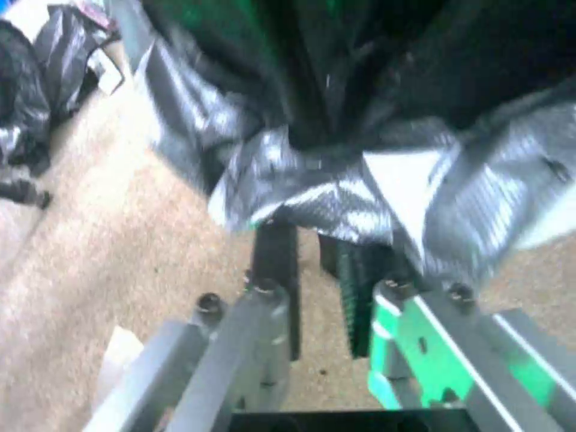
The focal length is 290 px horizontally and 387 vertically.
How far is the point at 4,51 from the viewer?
75.9 cm

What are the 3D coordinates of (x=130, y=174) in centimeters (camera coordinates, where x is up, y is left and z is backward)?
(7.0, 34.5, -62.6)

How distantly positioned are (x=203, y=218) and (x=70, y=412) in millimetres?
299

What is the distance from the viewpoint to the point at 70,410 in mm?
441

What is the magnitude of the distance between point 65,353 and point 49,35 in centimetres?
72.7

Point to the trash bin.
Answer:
[401, 189]

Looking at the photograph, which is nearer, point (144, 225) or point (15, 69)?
point (144, 225)

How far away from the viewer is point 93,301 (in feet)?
1.684

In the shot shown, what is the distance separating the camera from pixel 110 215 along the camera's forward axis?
591mm

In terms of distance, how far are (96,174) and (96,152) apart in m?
0.061

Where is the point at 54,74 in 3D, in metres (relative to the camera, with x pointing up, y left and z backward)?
(0.299, 0.655, -0.799)

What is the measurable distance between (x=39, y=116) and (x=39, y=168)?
0.112 m

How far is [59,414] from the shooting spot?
17.44 inches

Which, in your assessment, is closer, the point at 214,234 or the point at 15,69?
the point at 214,234

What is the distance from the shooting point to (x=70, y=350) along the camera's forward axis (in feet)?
1.588

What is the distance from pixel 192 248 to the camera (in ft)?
1.655

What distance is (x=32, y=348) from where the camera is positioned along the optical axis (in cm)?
50.5
